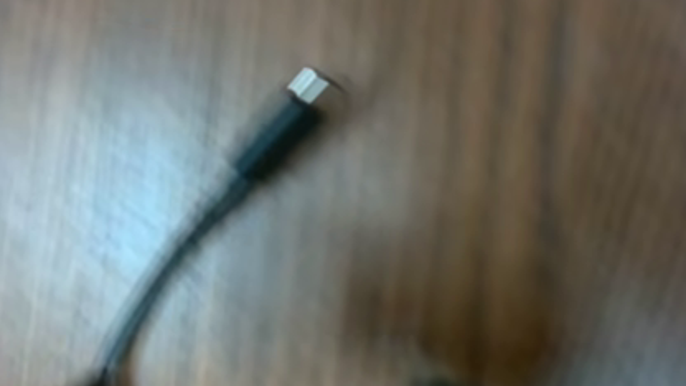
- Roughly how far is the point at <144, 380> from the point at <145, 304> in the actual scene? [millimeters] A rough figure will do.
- 23mm
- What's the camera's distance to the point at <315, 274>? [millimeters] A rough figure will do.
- 135mm
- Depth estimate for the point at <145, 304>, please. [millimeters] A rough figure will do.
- 145mm
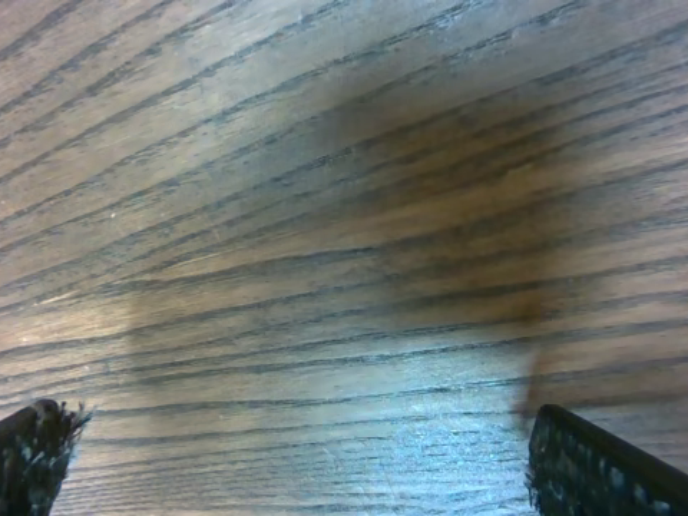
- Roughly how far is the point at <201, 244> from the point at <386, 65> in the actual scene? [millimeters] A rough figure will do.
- 55mm
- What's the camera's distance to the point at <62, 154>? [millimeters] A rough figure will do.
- 103mm
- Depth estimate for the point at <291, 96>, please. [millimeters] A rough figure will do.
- 92mm
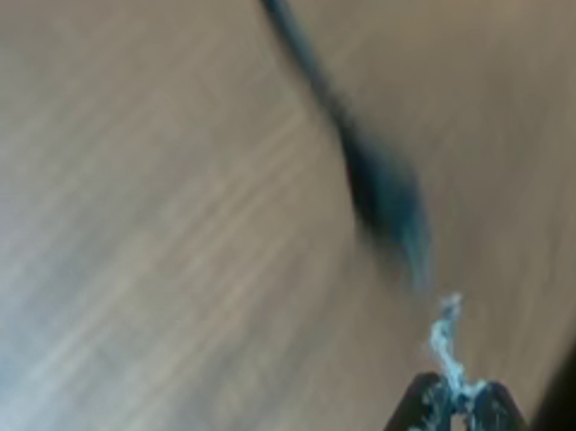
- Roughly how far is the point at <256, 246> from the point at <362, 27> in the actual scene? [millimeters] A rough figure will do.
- 157mm
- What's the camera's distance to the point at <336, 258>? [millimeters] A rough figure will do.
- 393mm
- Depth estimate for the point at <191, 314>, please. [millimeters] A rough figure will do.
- 358mm
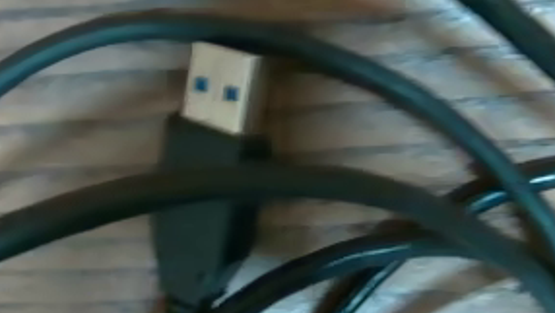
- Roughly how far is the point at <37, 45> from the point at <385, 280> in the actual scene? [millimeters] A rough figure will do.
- 70mm
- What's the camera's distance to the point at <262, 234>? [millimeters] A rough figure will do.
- 111mm
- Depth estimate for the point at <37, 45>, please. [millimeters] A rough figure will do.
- 106mm
